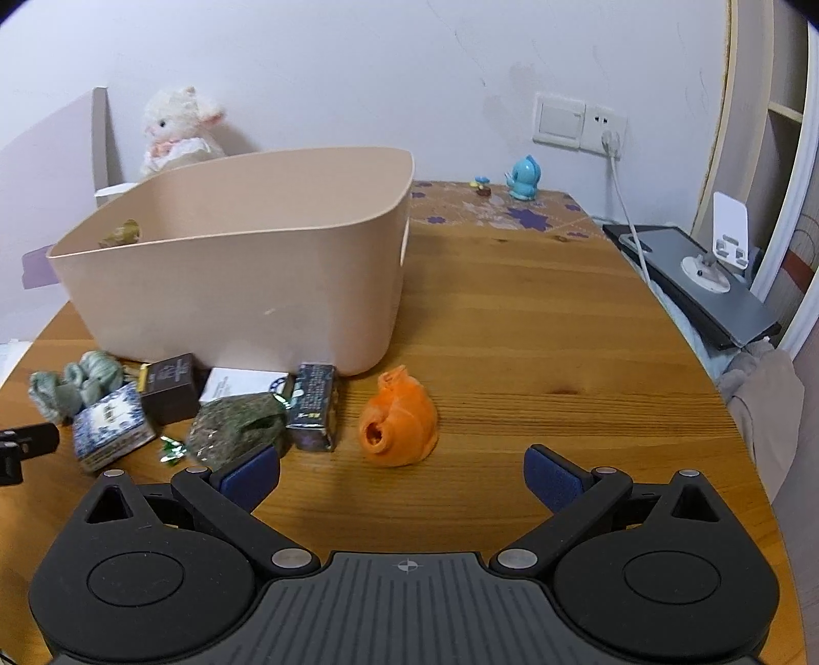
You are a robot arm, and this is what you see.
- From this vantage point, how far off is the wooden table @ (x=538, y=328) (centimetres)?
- About 31.1 cm.
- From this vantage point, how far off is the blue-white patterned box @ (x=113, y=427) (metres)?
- About 0.198 m.
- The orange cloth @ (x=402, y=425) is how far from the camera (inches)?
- About 8.1 in.
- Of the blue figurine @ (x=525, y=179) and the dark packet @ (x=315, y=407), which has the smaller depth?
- The dark packet.
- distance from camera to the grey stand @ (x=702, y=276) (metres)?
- About 0.472 m.
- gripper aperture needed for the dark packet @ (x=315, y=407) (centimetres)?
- About 2.7 cm.
